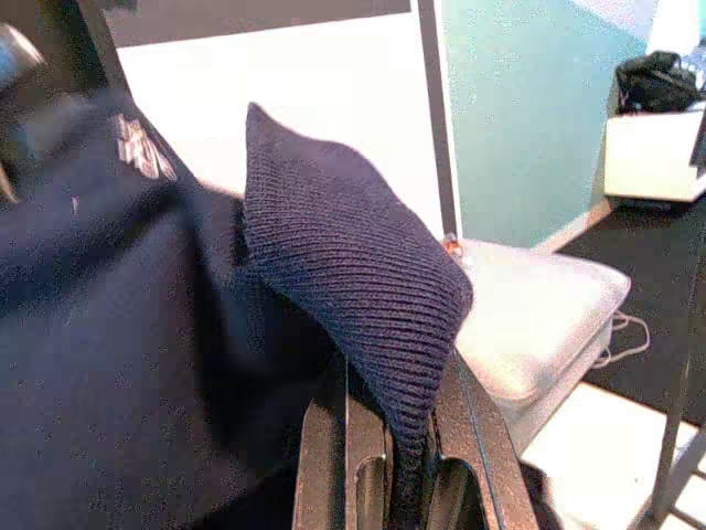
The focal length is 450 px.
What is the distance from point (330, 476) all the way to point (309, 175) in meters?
0.059

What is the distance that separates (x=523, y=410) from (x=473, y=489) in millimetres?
837

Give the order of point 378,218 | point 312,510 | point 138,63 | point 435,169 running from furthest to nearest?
point 435,169 → point 138,63 → point 378,218 → point 312,510

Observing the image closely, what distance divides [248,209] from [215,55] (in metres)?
0.882

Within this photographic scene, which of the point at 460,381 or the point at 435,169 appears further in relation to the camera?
the point at 435,169

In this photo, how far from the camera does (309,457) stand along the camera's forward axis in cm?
6.5

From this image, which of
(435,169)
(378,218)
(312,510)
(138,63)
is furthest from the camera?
(435,169)

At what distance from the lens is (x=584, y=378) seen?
1.074 metres

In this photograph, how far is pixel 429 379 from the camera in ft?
0.226

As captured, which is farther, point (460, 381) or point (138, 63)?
point (138, 63)

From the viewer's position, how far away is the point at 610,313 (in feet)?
2.929

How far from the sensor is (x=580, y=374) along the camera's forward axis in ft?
3.036

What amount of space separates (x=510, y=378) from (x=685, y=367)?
260 mm

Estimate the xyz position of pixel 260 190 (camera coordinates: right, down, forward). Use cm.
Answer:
(-1.8, -1.3, 8.7)

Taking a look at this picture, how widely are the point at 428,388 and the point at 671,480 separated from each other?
92.9 centimetres

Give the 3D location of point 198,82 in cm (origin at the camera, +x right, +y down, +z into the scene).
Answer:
(-29.0, -33.0, 83.6)

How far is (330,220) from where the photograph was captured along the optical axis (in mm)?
81

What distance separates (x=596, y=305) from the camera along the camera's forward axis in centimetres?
88.2

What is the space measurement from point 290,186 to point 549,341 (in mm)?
843

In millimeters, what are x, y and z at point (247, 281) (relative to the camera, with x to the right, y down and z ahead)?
(-21, 5, 90)

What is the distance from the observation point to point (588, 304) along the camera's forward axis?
0.880 m

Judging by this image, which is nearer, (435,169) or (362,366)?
(362,366)

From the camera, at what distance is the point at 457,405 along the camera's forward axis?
0.236 ft
